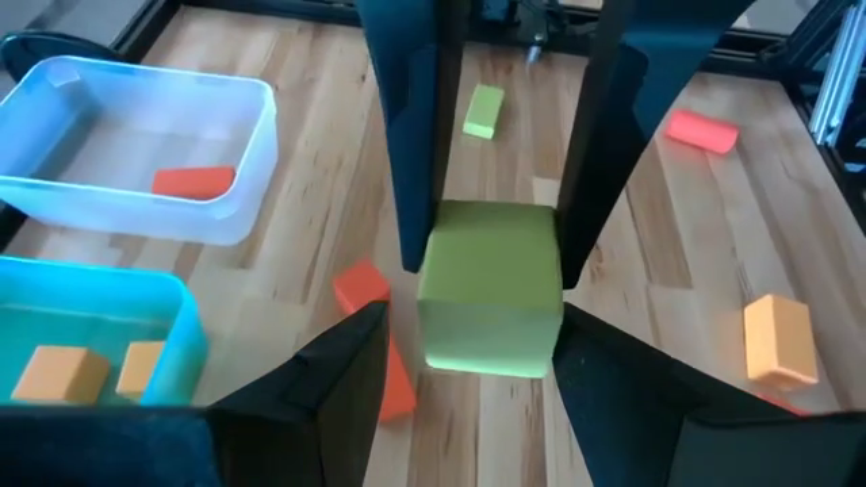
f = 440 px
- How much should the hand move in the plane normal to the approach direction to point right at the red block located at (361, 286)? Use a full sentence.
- The alignment correction needed for the red block located at (361, 286) in the end effector's frame is 62mm left and 73mm down.
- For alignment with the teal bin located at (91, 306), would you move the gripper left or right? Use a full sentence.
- The side of the gripper that the teal bin located at (91, 306) is on is the left.
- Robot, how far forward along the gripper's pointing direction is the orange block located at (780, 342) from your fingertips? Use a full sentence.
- The orange block located at (780, 342) lies ahead of the gripper tips, along the gripper axis, by 167mm.
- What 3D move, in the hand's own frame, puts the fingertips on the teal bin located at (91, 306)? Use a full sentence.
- The hand-frame displacement from the fingertips to the teal bin located at (91, 306) is 247mm left, 84mm down and 168mm forward.
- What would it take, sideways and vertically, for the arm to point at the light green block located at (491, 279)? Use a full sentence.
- To face the light green block located at (491, 279) head-on, the hand should translate 1mm right and 19mm up.
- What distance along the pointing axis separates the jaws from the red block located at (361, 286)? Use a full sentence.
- For the fingertips to be even with the red block located at (361, 286), the arm must advance 178mm.
